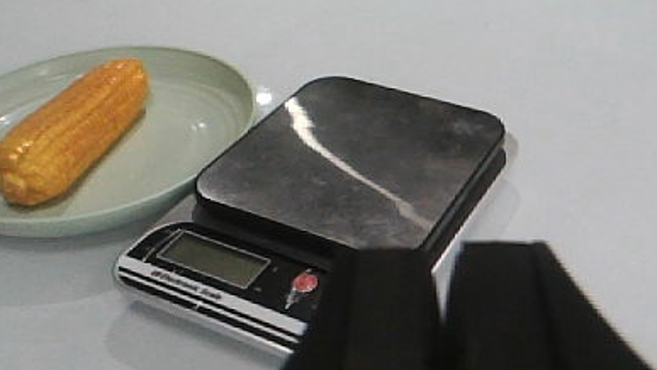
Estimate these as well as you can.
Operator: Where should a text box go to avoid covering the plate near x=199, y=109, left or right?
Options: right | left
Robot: right
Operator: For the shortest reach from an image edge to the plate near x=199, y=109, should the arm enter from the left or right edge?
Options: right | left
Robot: left
